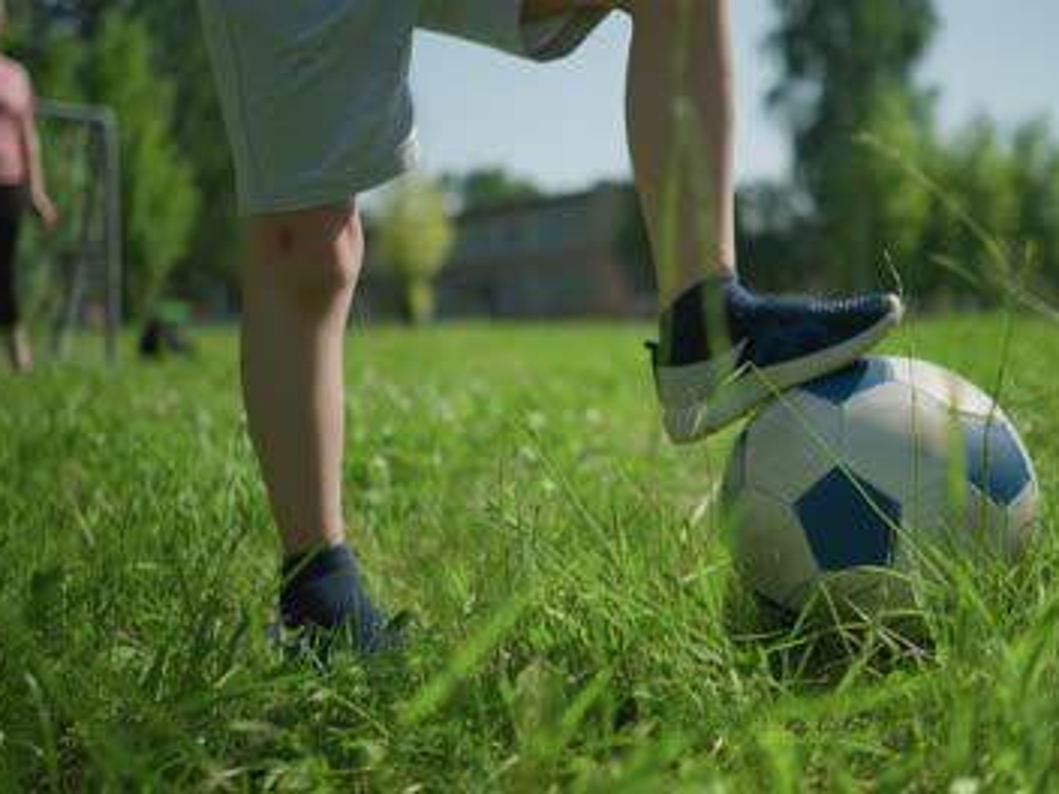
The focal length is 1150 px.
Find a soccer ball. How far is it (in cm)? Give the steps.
Position in the image: (876, 488)
Edge pixels: (729, 524), (1024, 452)
Size in pixels = √((1024 - 729)² + (524 - 452)²) = 304 px
Real size ≈ 20.9 cm
Depth = focal length · real size / size in pixels = 1150 · 20.9 / 304 = 79.1 cm
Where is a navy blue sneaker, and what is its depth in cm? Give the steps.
Position in the image: (753, 350)
Edge pixels: (657, 380), (901, 305)
Size in pixels = √((901 - 657)² + (380 - 305)²) = 255 px
Real size ≈ 18.1 cm
Depth = focal length · real size / size in pixels = 1150 · 18.1 / 255 = 81.6 cm
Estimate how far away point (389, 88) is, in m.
0.820
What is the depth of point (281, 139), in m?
0.795
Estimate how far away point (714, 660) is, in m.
0.657
